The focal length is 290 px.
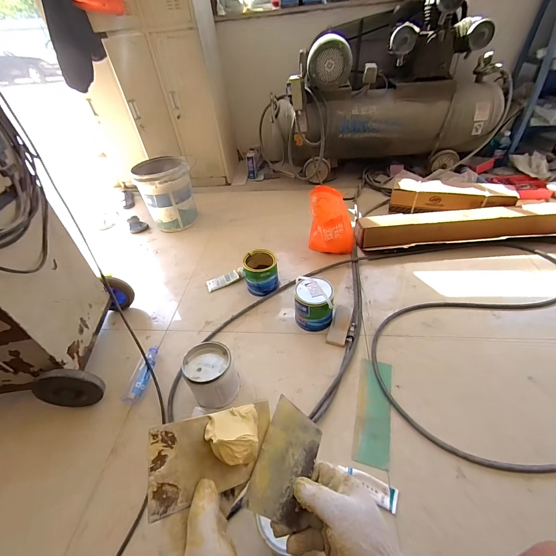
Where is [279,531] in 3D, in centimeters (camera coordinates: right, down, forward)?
(0.2, 29.8, 33.5)

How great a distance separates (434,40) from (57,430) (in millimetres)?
2504

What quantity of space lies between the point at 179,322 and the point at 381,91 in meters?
1.808

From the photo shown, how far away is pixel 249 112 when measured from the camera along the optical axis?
2309mm

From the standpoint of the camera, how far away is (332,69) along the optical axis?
1.650 meters

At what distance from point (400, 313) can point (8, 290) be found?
1281 mm

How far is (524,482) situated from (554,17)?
2.304 m

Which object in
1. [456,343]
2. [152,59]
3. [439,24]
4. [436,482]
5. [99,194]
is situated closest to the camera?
[436,482]

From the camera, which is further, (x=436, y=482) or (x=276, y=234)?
(x=276, y=234)

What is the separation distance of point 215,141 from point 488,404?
2096mm

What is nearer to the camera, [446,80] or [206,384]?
[206,384]

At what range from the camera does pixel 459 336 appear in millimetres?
1092

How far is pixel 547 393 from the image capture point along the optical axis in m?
0.939

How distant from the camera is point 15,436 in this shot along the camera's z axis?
92.9 centimetres

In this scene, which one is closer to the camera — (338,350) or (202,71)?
(338,350)

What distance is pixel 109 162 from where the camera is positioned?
2.313 m

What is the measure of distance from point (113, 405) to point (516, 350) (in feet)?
4.645

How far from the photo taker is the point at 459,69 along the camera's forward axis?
1761 millimetres

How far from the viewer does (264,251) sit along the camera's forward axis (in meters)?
1.273

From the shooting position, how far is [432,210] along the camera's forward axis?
1600mm

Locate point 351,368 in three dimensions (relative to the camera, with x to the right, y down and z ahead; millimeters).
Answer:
(257, 318, 1006)

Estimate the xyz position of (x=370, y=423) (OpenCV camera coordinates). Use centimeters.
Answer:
(28.2, 44.5, 87.6)

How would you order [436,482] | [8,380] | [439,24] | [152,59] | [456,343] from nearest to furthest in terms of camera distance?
[436,482], [8,380], [456,343], [439,24], [152,59]
